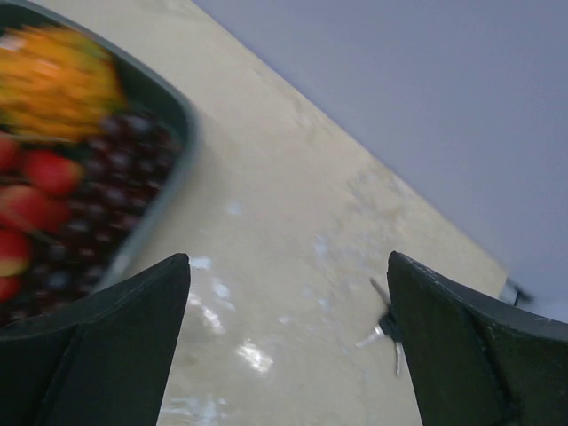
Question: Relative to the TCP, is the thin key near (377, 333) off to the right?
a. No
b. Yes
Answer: b

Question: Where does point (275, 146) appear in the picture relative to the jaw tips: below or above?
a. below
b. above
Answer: b

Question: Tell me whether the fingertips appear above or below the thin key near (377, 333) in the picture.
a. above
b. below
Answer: a

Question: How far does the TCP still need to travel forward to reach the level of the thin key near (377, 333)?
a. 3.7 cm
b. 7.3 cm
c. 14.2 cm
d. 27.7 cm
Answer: b

